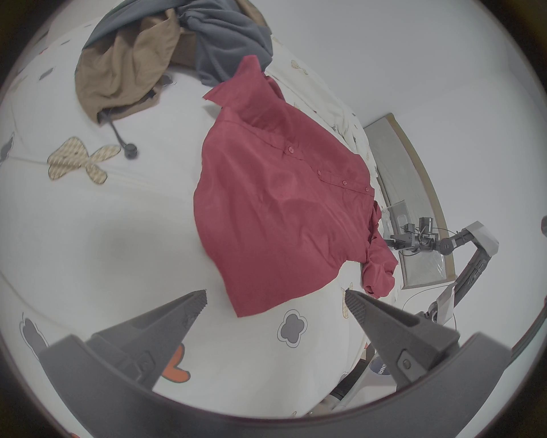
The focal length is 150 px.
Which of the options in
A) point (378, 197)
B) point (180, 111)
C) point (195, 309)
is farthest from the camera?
point (378, 197)

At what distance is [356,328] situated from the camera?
9.92 inches

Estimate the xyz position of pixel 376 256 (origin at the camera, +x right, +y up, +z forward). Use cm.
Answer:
(26.9, -9.7, 33.0)

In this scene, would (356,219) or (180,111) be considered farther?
(356,219)

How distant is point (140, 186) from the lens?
10.2cm

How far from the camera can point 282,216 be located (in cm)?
19.4

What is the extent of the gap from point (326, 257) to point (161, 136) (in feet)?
0.924

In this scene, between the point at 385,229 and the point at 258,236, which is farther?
the point at 385,229

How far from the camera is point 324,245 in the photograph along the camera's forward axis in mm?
237

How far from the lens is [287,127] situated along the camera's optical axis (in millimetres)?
221

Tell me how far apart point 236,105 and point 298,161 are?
5.05 inches

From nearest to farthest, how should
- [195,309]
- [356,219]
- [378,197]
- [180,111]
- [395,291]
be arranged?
[195,309] < [180,111] < [356,219] < [395,291] < [378,197]

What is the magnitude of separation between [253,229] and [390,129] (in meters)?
1.578

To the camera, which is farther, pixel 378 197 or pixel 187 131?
pixel 378 197

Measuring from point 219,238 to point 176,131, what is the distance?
13.7 centimetres

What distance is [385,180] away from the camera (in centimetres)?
102.5

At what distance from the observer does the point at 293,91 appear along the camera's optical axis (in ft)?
1.471

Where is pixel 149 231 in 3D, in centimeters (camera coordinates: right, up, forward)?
(-10.3, -1.0, 10.1)

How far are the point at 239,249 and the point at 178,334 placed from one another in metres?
0.092

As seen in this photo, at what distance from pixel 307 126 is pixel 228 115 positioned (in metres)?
0.184

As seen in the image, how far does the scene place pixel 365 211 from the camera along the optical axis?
399mm

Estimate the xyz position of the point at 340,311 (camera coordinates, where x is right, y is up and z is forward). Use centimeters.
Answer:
(12.2, -16.8, 22.8)

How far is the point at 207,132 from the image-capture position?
0.167 m
